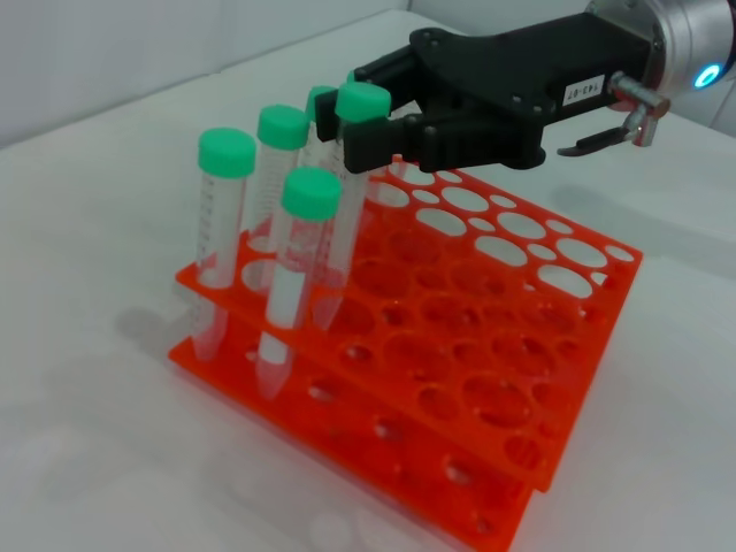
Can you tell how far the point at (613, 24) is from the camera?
31.3 cm.
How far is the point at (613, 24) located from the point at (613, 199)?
28.5 cm.
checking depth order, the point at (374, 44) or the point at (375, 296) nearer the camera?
The point at (375, 296).
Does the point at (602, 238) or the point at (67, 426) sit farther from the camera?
The point at (602, 238).
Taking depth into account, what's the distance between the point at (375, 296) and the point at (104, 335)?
12.9 cm.
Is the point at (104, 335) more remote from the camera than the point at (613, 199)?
No.
